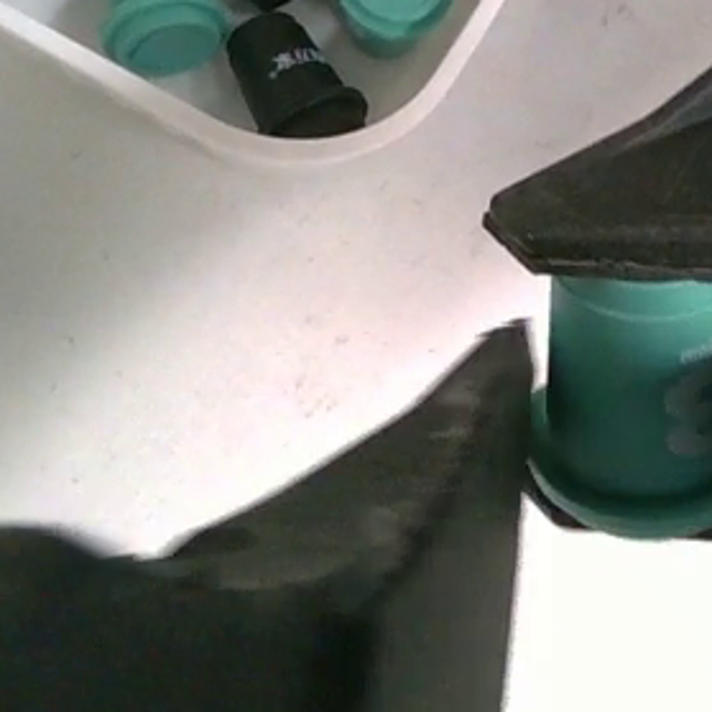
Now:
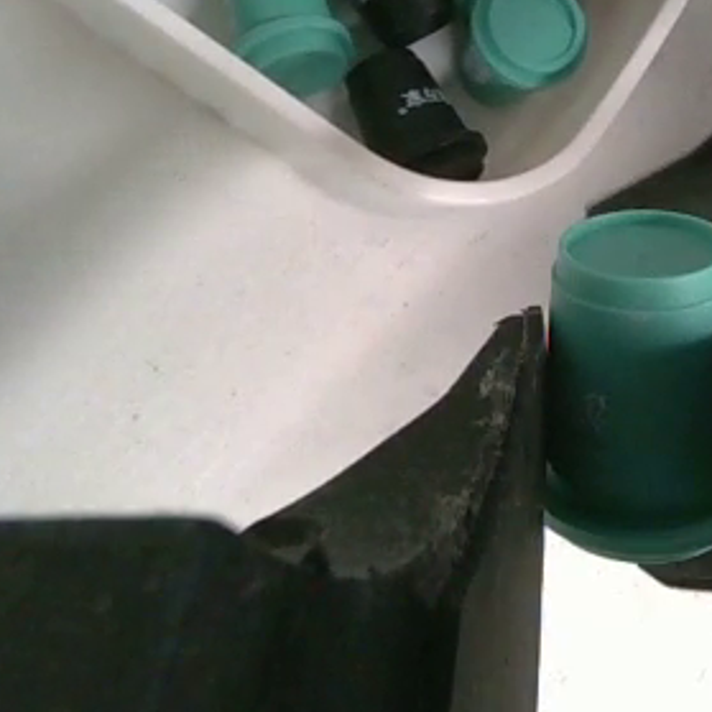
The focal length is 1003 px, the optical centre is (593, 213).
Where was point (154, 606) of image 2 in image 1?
on the gripper
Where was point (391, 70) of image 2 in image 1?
[266, 33]
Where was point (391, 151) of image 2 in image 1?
[264, 116]
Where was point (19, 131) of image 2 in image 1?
out of view
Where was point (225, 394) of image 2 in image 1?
[139, 358]
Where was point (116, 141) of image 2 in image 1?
[13, 132]
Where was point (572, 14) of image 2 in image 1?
out of view
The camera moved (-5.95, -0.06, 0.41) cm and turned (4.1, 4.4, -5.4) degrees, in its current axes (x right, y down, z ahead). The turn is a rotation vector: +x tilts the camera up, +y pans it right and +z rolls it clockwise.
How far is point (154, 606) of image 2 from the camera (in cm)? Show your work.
Match in image 1: it moves with the camera, so can't triangulate
Estimated depth: about 3.3 cm
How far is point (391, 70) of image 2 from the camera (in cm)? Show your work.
Match in image 1: (266, 33)
Lens distortion: small
Without the rotation = (266, 33) rotated by (-4.1, -4.4, 5.4) degrees = (198, 68)
Disparity in x = 198 - 391 = -193 px
Pixels from centre = 198 - 593 = -395 px
Depth = (focal length * move right - pixels from centre * move ahead) / disparity = (1003 * (-5.95) - (-395) * 0.41) / (-193) = (-5967.85 - (-161.95)) / (-193) = -5805.9 / (-193) = 30.1 cm
